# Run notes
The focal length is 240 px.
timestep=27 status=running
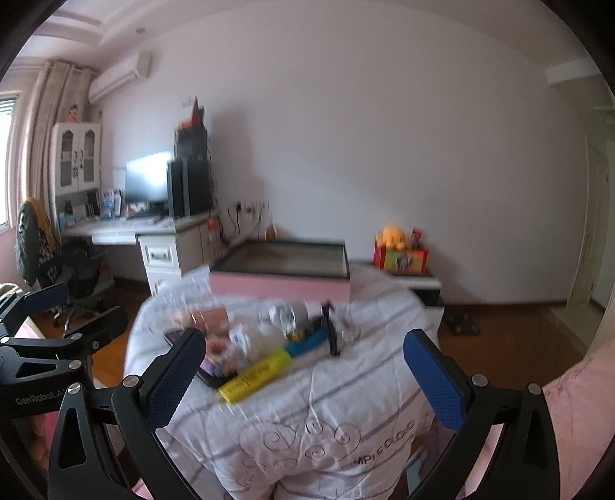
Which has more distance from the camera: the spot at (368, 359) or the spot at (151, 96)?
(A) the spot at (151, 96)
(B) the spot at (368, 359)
A

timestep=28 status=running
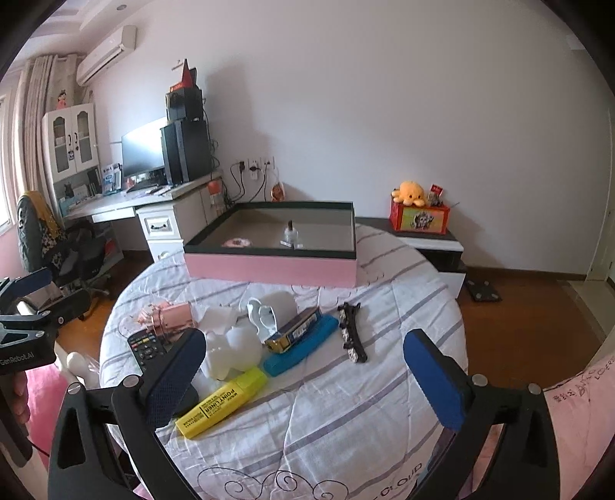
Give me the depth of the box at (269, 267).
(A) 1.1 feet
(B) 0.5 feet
A

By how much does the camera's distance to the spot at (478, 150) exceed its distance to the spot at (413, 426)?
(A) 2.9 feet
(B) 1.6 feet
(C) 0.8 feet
A

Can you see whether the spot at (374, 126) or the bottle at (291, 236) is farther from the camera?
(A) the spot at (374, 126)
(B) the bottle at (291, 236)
A

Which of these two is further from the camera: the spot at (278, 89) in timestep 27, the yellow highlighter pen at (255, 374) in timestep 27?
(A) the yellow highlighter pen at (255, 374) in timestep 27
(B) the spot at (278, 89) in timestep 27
B

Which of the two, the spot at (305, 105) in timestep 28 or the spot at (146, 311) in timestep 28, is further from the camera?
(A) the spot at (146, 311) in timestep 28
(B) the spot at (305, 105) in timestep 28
B

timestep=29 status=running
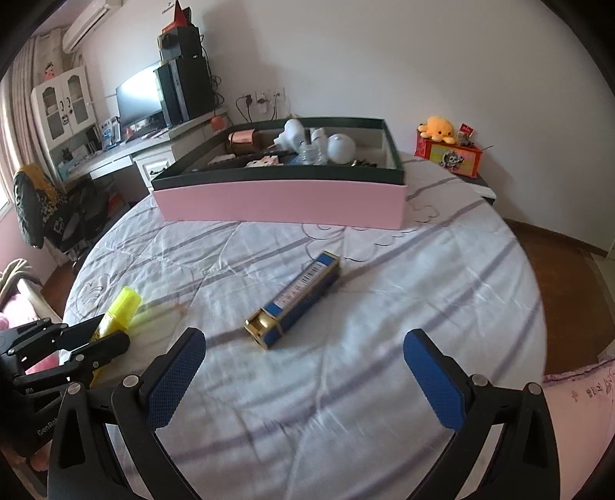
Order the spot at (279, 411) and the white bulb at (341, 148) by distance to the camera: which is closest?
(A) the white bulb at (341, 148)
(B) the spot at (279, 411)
B

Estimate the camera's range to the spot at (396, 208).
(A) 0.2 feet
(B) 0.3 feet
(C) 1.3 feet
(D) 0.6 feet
D

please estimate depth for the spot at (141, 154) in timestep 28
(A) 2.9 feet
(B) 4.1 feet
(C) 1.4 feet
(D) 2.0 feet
B

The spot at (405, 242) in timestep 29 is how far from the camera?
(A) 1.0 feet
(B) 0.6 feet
B

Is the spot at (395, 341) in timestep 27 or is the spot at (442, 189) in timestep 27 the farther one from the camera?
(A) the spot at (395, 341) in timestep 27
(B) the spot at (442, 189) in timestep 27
B

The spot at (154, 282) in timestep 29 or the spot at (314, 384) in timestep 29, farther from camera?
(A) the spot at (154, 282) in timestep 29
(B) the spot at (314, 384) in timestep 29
A

